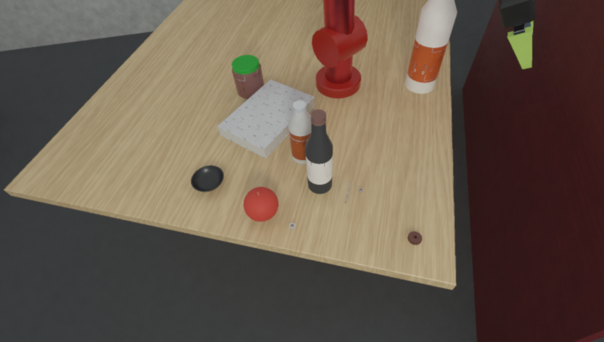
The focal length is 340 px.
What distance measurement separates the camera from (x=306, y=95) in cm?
100.1

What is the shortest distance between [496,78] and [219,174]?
4.288 feet

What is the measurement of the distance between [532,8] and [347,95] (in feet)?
1.848

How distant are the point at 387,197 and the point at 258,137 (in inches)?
14.43

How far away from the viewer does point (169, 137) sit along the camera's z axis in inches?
38.32

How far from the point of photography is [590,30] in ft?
2.775

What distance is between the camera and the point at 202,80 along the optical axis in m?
1.132

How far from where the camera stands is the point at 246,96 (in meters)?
1.046

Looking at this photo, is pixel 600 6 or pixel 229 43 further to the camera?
pixel 229 43

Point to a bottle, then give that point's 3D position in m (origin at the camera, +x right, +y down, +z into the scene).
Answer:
[299, 131], at (-0.006, -0.092, 0.792)

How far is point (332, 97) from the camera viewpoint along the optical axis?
3.394ft

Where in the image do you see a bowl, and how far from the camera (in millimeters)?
(207,178), 868 millimeters

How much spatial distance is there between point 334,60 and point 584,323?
0.826 metres

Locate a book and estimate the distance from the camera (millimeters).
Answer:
(263, 117), 952 millimeters

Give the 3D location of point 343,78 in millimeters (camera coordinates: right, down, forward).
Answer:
(124, -277, 1012)

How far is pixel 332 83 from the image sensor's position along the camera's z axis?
3.384 ft

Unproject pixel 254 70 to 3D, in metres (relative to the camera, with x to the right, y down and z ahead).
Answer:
(-0.138, -0.294, 0.989)

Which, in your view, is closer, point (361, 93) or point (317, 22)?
point (361, 93)

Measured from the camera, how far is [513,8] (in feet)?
1.688

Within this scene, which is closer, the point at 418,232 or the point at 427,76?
the point at 418,232
